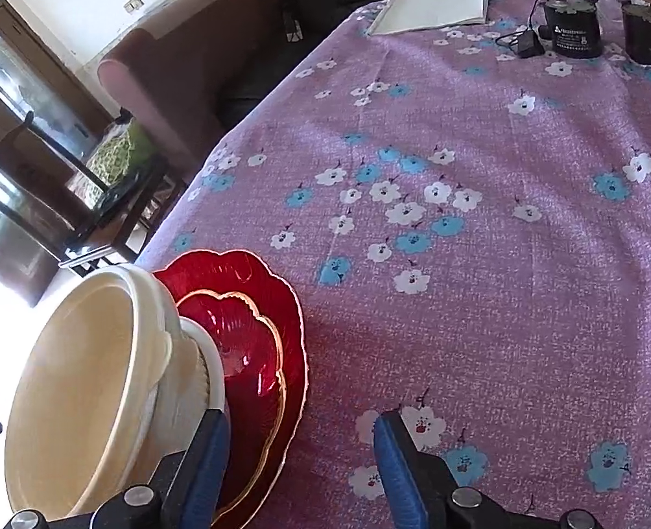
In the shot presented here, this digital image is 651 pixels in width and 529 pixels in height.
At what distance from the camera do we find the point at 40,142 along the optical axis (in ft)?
4.25

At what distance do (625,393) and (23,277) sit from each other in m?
3.32

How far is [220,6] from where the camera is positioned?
4.219 feet

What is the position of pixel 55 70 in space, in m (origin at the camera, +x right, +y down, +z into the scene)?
(-2.109, -1.668, 2.391)

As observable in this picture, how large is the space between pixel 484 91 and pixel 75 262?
1.44 m

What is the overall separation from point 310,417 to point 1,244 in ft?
10.40

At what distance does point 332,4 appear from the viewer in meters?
1.34

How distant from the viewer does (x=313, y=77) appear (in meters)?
0.48

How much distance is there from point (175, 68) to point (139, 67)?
0.480ft

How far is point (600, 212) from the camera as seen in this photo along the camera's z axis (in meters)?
0.20

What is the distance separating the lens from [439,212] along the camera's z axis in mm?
257

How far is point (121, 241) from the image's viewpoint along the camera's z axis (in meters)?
1.19

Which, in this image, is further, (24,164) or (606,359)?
(24,164)

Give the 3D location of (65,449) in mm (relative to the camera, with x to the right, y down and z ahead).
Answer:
(-148, 101, 173)

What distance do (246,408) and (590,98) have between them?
1.154 feet

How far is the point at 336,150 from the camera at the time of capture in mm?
350

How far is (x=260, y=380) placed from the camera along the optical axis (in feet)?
0.67

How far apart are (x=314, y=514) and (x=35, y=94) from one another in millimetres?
3463

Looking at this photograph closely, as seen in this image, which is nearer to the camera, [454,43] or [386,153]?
[386,153]

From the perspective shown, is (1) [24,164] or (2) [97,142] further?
(2) [97,142]

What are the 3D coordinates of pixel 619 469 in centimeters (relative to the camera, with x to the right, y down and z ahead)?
(13.3, 8.3, 12.2)

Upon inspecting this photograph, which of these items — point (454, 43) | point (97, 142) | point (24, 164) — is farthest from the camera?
point (97, 142)

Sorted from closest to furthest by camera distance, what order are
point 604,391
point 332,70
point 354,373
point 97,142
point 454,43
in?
1. point 604,391
2. point 354,373
3. point 454,43
4. point 332,70
5. point 97,142
